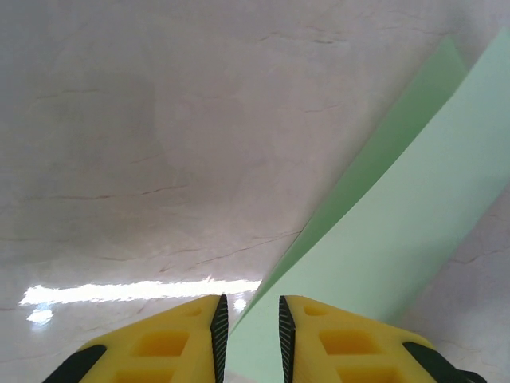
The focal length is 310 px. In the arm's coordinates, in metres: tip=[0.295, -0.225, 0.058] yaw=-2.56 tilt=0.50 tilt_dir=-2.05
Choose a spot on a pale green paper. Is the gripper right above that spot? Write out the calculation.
Pale green paper: pixel (370, 265)
Where the gripper would land: (210, 259)
Error right in the image ≈ 0.088 m
Error up in the image ≈ -0.021 m
Image right, in the arm's axes = (cos(yaw), sin(yaw)) = (cos(-2.56), sin(-2.56)) = (-0.836, -0.549)
Image up, in the arm's axes = (-sin(yaw), cos(yaw)) = (0.549, -0.836)
Move = error right × image right + error up × image up = 0.088 × (-0.836, -0.549) + (-0.021) × (0.549, -0.836) = (-0.085, -0.031) m
Target = tip + move = (0.295, -0.225) + (-0.085, -0.031) = (0.210, -0.256) m
Length of the move = √((-0.085)² + (-0.031)²) = 0.090 m
Lined up (within 0.02 m)? 0.090 ≥ 0.02, so no
